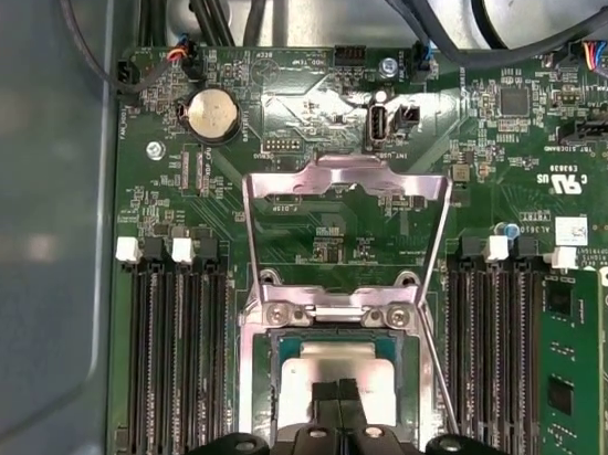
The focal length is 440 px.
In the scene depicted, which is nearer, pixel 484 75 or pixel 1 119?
pixel 1 119

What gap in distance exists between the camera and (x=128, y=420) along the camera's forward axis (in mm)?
172

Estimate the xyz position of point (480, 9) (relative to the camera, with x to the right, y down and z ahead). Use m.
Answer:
(0.075, -0.093, 0.183)

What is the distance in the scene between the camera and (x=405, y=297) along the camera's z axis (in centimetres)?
16.7

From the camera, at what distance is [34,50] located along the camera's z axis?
0.129 meters

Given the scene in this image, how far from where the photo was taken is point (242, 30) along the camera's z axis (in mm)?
196

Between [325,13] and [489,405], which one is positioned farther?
[325,13]

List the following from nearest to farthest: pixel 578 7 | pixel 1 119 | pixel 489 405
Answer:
pixel 1 119, pixel 489 405, pixel 578 7

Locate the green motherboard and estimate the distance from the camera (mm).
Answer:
(324, 126), 178 mm

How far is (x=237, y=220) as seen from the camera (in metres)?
0.177

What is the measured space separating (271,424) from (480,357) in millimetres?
85

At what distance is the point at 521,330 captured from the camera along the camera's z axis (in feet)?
0.550

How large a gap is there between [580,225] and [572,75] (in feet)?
0.204

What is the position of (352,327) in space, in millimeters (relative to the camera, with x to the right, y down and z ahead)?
(19, 39, 170)

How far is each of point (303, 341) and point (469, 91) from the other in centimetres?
12.1

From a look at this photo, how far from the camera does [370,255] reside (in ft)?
0.574

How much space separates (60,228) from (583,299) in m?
0.176

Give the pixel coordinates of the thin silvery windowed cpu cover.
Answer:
(345,173)

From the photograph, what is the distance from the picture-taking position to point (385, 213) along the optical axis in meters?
0.176
